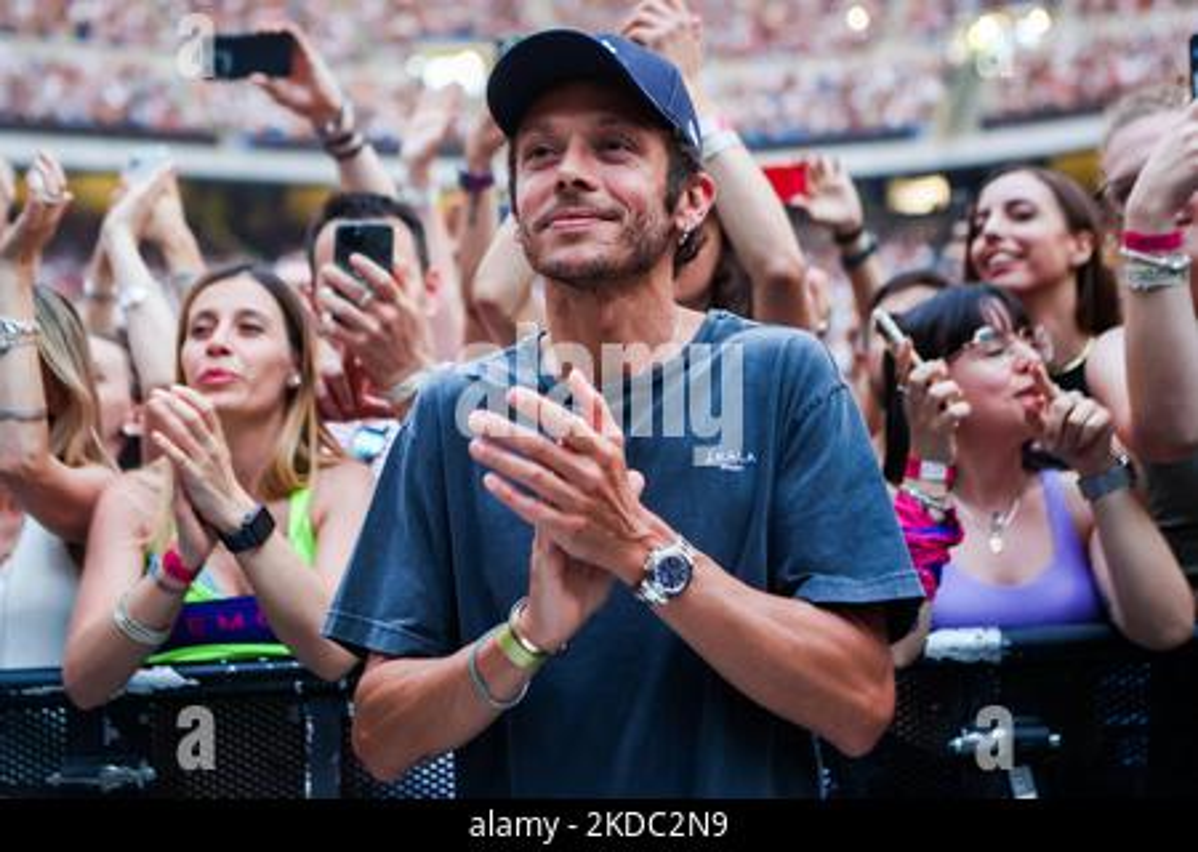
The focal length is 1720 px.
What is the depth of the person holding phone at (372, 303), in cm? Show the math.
Opposite edges: (363, 191), (378, 414)
Actual size across the line of sight ≈ 37.7 cm
Size in pixels = √((378 − 363)² + (414 − 191)²) = 224 px
Distance = focal length × actual size ÷ size in pixels = 1720 × 37.7 ÷ 224 = 289.5 cm
